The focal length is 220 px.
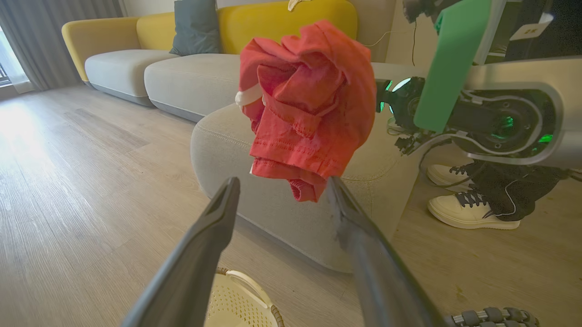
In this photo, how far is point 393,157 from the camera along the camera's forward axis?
1.435 feet

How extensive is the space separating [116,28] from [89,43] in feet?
0.96

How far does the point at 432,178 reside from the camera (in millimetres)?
904

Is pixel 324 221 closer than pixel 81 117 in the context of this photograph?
Yes

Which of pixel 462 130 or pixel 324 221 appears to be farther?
pixel 324 221

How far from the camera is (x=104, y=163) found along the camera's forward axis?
1.07 meters

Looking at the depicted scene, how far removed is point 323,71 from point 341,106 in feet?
0.09

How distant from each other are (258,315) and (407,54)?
5.744ft

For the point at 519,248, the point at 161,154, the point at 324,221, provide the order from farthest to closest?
the point at 161,154
the point at 519,248
the point at 324,221

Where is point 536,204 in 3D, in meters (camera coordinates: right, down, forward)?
(0.900, 0.173, 0.758)

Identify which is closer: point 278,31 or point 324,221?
point 324,221

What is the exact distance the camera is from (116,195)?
0.87 meters

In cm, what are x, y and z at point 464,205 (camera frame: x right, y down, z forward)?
(56.6, 15.8, 70.0)

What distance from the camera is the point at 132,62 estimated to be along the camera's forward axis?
60.14 inches

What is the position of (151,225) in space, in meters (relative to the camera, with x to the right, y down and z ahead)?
(-0.463, 0.229, 0.735)

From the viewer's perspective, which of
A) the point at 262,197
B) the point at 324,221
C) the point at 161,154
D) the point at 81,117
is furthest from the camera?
the point at 81,117

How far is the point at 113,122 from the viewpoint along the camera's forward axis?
4.891ft

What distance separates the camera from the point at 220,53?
1.64m

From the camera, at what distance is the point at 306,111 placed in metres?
0.16

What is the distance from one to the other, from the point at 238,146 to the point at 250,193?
117mm

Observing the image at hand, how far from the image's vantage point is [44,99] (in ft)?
6.83

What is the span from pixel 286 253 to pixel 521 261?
0.68 m

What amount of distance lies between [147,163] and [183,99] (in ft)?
1.45
